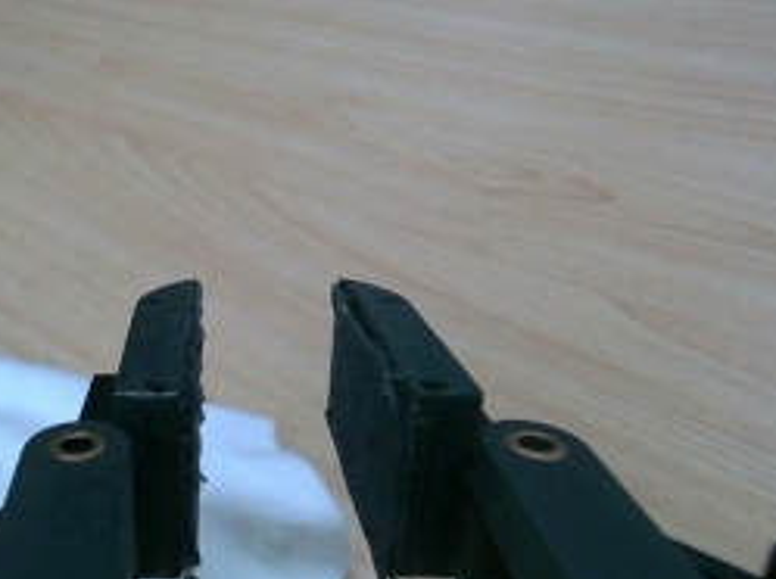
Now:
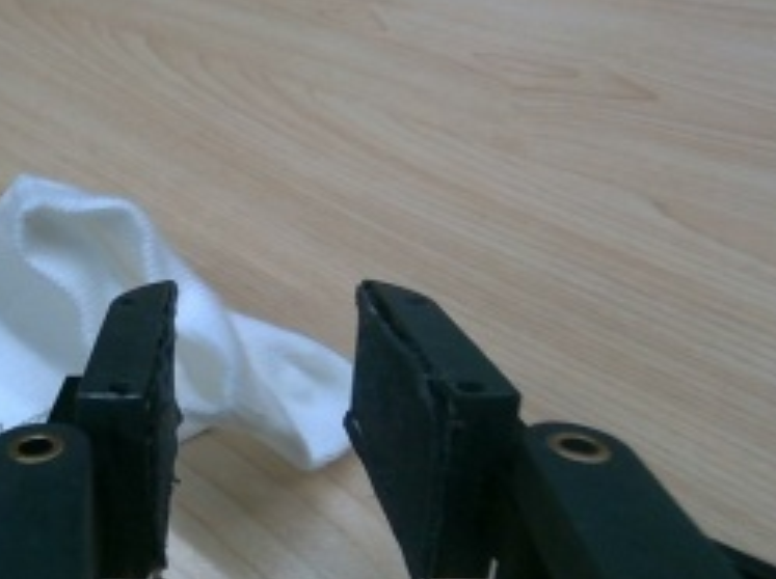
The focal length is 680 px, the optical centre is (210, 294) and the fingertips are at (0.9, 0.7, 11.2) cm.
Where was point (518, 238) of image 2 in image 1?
[497, 343]
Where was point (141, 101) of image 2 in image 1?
[127, 204]
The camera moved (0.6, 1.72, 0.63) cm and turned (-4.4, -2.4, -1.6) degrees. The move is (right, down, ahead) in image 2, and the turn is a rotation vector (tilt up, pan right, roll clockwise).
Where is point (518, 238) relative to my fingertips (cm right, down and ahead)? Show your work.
Same point in image 1: (497, 343)
Lens distortion: small
With the camera's turn undone = (497, 343) rotated by (4.4, 2.4, 1.6) degrees = (529, 300)
Parallax in y = 300 − 238 = 62 px
Pixels from centre = 300 − 294 = 6 px
Depth = (focal length × move down − pixels from centre × move ahead) / parallax = (680 × 1.72 − 6 × 0.63) / 62 = (1169.6 − 3.78) / 62 = 1165.82 / 62 = 18.8 cm
Right of the camera = (x − centre x) × depth / focal length = (518 − 210) × 18.8 / 680 = 8.5 cm
Down from the camera = (y − centre y) × depth / focal length = (238 − 294) × 18.8 / 680 = -1.5 cm
From the fingertips = (right, down, depth) − fingertips = (8.5, -1.5, 18.8) − (0.9, 0.7, 11.2) = (7.6, -2.2, 7.6) cm
Between the fingers? no
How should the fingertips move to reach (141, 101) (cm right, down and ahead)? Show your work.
Same point in image 1: (127, 204)
Lens distortion: small
With the camera's turn undone = (127, 204) rotated by (4.4, 2.4, 1.6) degrees = (158, 149)
Parallax in y = 149 − 101 = 48 px
Pixels from centre = 149 − 294 = -145 px
Depth = (focal length × move down − pixels from centre × move ahead) / parallax = (680 × 1.72 − (-145) × 0.63) / 48 = (1169.6 − (-91.35)) / 48 = 1260.95 / 48 = 26.3 cm
Right of the camera = (x − centre x) × depth / focal length = (141 − 210) × 26.3 / 680 = -2.7 cm
Down from the camera = (y − centre y) × depth / focal length = (101 − 294) × 26.3 / 680 = -7.5 cm
From the fingertips = (right, down, depth) − fingertips = (-2.7, -7.5, 26.3) − (0.9, 0.7, 11.2) = (-3.6, -8.2, 15.1) cm
Between the fingers? no
